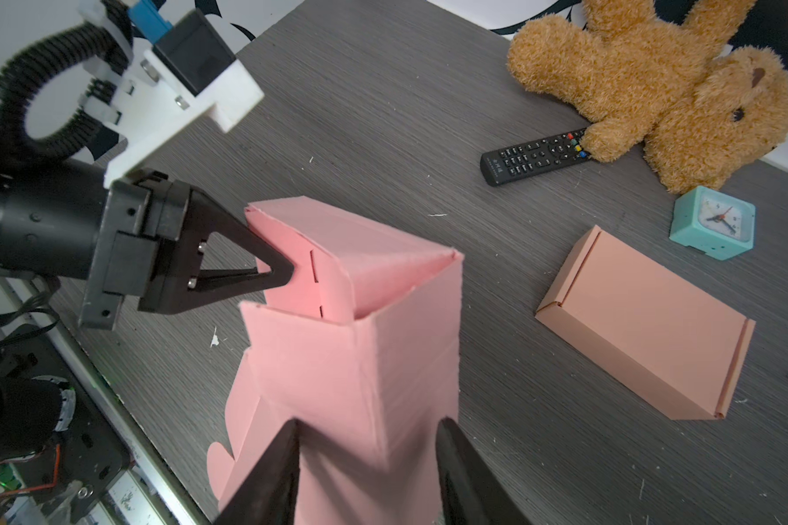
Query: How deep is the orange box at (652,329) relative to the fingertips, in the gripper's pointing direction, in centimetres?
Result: ~15.4 cm
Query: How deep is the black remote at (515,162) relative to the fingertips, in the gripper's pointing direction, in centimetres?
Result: ~31.8 cm
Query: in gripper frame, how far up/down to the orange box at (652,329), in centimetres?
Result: 8.4 cm down
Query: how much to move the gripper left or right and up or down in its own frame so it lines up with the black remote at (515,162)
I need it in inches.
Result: 7.3 in right, then 1.2 in up
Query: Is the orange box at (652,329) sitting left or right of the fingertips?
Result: Right
